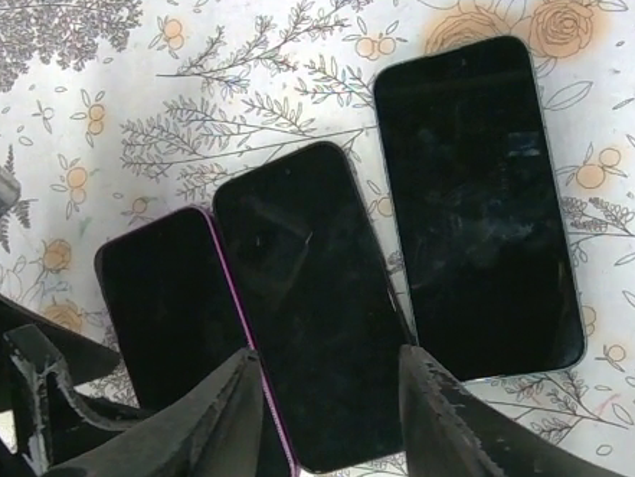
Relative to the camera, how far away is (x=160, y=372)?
31.0 cm

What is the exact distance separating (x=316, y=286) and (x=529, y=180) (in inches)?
4.14

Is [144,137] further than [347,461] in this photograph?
Yes

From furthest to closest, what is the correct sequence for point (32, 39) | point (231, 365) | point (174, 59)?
1. point (32, 39)
2. point (174, 59)
3. point (231, 365)

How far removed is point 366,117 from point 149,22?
13.3cm

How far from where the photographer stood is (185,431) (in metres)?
0.09

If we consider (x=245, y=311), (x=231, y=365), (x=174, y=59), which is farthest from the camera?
(x=174, y=59)

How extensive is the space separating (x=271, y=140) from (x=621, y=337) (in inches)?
7.28

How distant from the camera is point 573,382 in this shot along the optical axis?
10.29 inches

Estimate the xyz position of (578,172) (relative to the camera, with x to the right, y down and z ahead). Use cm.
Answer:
(11.3, -2.8, 26.9)

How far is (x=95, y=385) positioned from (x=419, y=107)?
22.0cm

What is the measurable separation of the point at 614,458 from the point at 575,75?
0.17 meters

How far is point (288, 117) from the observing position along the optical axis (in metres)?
0.31

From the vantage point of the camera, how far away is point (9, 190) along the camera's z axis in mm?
186

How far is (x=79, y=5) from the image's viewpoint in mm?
355

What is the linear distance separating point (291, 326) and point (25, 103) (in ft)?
0.67

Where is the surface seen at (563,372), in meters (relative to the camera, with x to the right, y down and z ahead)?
(0.107, 0.058, 0.263)

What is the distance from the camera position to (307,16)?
0.31 metres

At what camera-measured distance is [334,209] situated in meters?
0.29

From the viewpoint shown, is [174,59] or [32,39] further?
[32,39]

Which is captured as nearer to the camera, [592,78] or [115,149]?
[592,78]

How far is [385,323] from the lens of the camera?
280 millimetres

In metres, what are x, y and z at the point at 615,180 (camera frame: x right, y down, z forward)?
(0.127, -0.024, 0.264)
